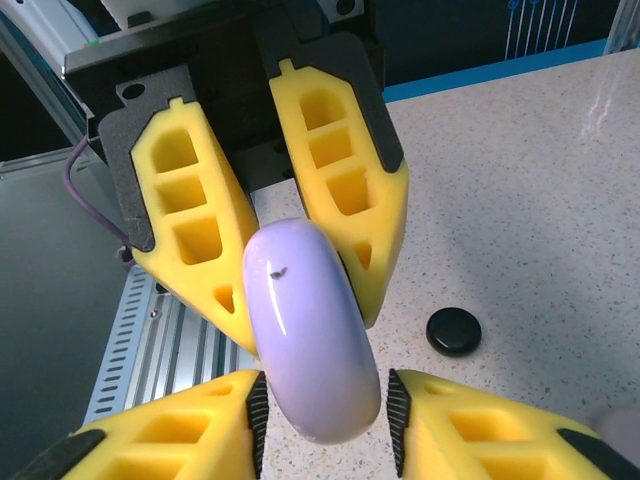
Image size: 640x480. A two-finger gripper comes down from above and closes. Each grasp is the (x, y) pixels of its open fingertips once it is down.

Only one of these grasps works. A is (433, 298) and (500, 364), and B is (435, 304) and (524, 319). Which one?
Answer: A

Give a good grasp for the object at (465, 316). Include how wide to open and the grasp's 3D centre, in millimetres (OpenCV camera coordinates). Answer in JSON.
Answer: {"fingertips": [[415, 329], [492, 343]], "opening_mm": 70, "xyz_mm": [124, 87, 367]}

